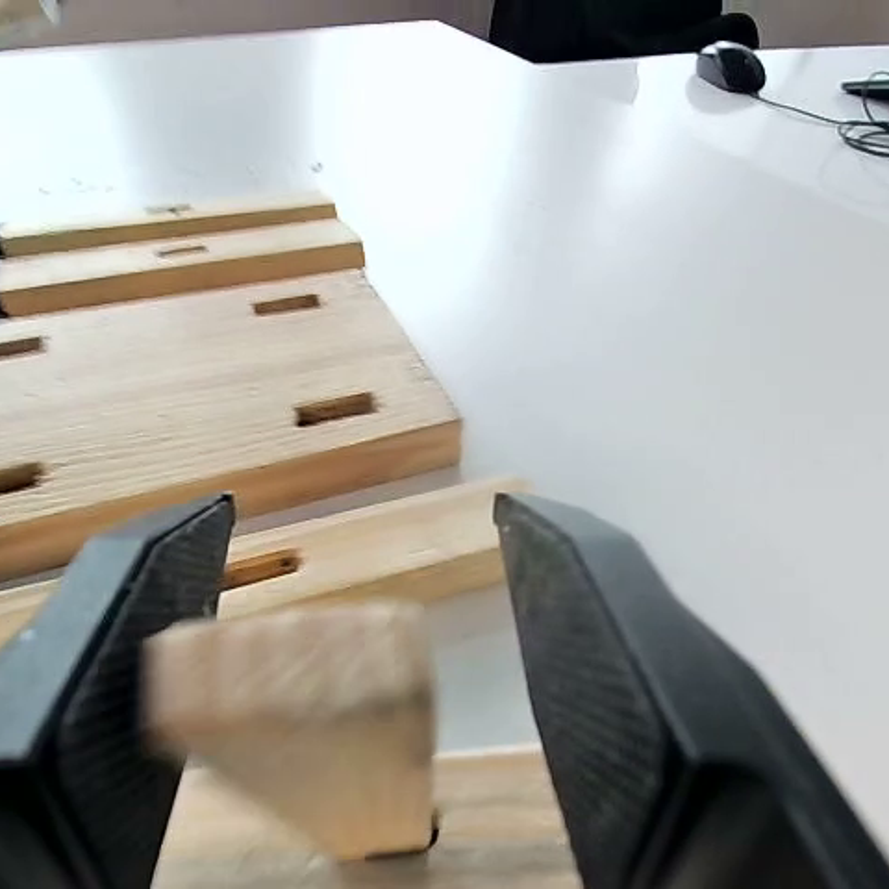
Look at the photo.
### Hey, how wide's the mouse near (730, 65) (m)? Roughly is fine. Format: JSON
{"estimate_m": 0.06}

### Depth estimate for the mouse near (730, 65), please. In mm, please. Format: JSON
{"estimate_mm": 657}

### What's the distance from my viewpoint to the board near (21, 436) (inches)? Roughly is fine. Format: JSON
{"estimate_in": 9}

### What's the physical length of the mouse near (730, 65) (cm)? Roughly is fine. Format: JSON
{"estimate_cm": 9}

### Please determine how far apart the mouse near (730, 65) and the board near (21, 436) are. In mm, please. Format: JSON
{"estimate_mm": 844}

